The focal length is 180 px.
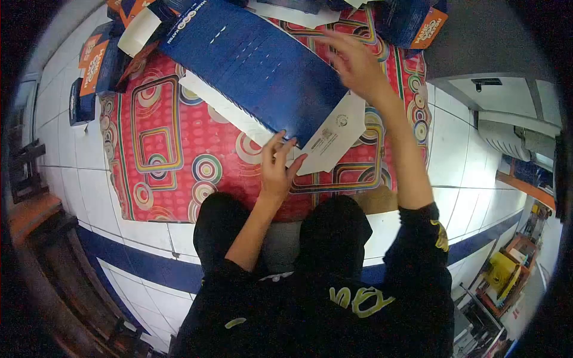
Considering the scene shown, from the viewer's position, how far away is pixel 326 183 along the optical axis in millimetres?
501

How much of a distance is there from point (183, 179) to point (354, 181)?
0.491 meters

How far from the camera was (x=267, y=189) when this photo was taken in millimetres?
340

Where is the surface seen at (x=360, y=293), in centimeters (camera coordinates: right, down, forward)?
(9.9, 15.8, 20.1)

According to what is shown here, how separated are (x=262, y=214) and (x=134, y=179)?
0.458 metres

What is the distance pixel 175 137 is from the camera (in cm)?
42.9

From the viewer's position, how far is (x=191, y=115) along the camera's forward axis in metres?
0.420

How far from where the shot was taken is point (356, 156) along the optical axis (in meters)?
0.488

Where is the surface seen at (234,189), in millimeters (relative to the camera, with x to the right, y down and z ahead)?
(-143, 31, 481)

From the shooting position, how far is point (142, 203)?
0.457m

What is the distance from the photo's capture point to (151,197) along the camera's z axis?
46.0 centimetres

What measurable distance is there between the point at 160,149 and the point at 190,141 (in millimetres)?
104

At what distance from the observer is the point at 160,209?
18.47 inches

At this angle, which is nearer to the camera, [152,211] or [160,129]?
[160,129]

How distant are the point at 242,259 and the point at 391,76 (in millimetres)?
629

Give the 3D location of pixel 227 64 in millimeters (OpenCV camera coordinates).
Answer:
(-115, -218, 291)

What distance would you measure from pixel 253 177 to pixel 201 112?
224 mm

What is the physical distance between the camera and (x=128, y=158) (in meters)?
0.427

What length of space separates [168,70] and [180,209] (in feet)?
1.353
